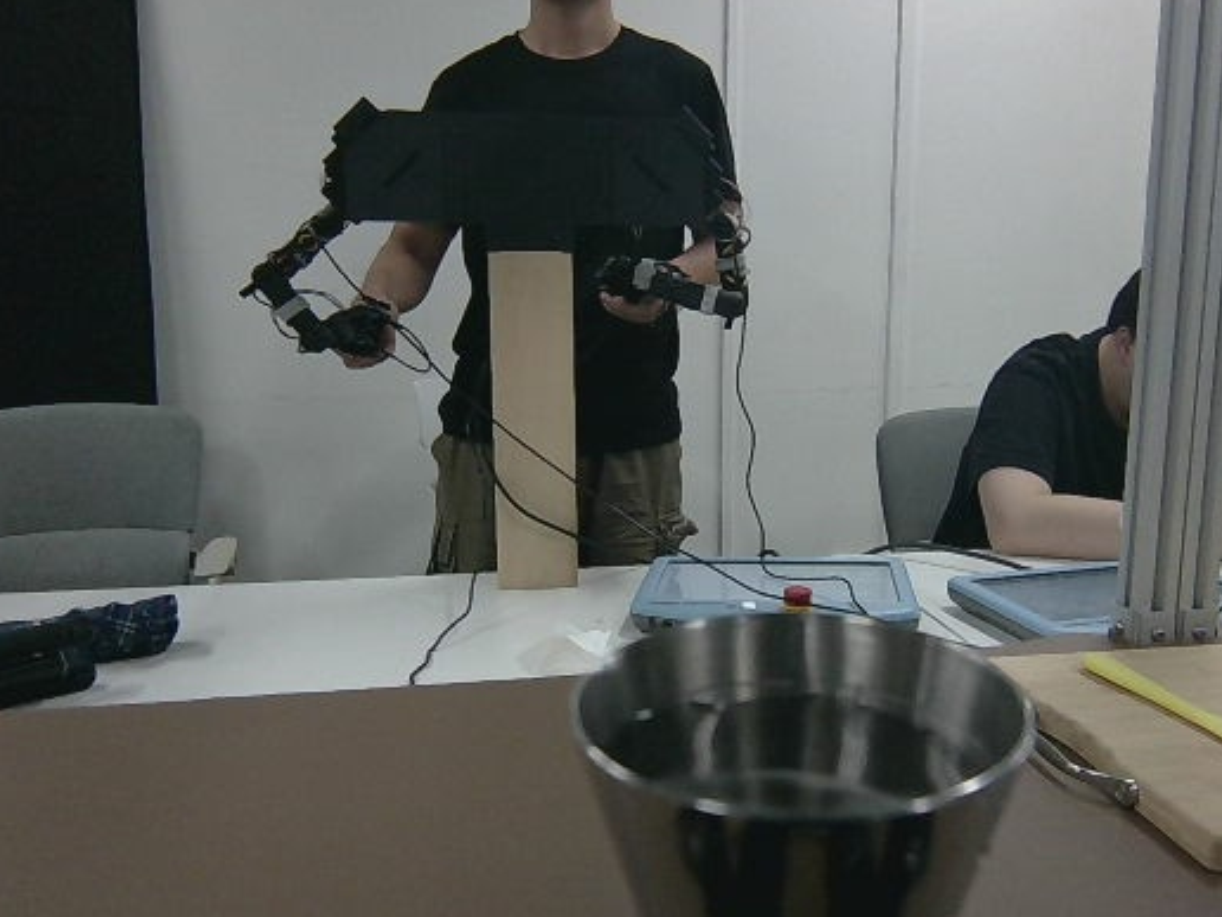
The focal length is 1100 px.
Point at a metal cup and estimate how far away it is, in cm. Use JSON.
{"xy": [811, 889], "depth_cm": 20.5}
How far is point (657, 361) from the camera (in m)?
1.664
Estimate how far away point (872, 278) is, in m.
2.689
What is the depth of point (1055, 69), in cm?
269.3
